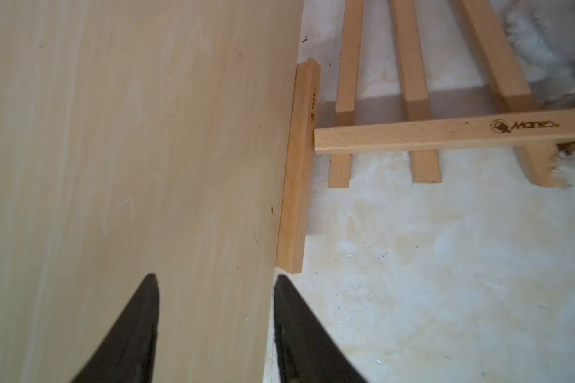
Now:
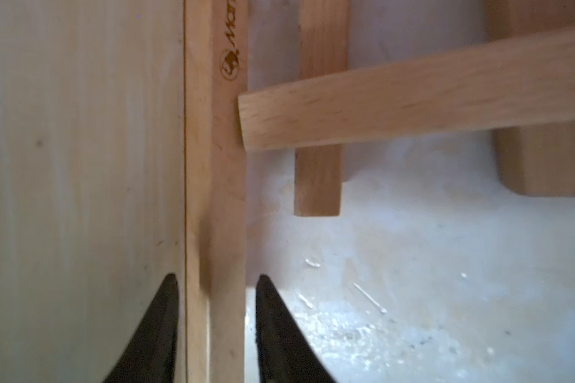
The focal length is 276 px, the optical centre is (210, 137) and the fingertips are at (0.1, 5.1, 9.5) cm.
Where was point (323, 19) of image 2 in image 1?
[344, 109]
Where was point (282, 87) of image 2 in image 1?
[331, 128]
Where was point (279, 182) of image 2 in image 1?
[318, 180]
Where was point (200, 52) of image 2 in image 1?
[301, 111]
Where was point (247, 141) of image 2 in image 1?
[316, 145]
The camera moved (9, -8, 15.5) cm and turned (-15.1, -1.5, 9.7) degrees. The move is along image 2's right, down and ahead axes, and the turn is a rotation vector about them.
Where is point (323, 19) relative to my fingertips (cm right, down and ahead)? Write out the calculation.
Match in image 1: (344, 109)
Lens distortion: small
Without the rotation = (344, 109) rotated by (15.1, 1.5, -9.7) degrees = (350, 5)
Shift in x = 350 - 323 = 27 px
Pixels from centre = 350 - 210 = 140 px
Depth = (focal length * move right - pixels from centre * move ahead) / shift = (276 * 9 - 140 * 15.5) / 27 = (2484 - 2170) / 27 = 314 / 27 = 11.6 cm
Right of the camera ≈ 4.7 cm
Down from the camera ≈ -4.6 cm
Offset = (right, down, depth) - fingertips = (4.7, -4.6, 11.6) - (0.1, 5.1, 9.5) = (4.6, -9.7, 2.1) cm
Between the fingers? no
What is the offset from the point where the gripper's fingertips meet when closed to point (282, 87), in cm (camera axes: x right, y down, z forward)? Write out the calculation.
Match in image 1: (331, 128)
Lens distortion: small
Without the rotation = (331, 128) rotated by (15.1, 1.5, -9.7) degrees = (337, 30)
Shift in y = 30 - 87 = -57 px
Pixels from centre = 30 - 137 = -107 px
Depth = (focal length * move down - pixels from centre * move ahead) / shift = (276 * (-8) - (-107) * 15.5) / (-57) = (-2208 - (-1658.5)) / (-57) = -549.5 / (-57) = 9.6 cm
Right of the camera = (x - centre x) * depth / focal length = (282 - 210) * 9.6 / 276 = 2.5 cm
Down from the camera = (y - centre y) * depth / focal length = (87 - 137) * 9.6 / 276 = -1.7 cm
Offset = (right, down, depth) - fingertips = (2.5, -1.7, 9.6) - (0.1, 5.1, 9.5) = (2.4, -6.8, 0.1) cm
Between the fingers? no
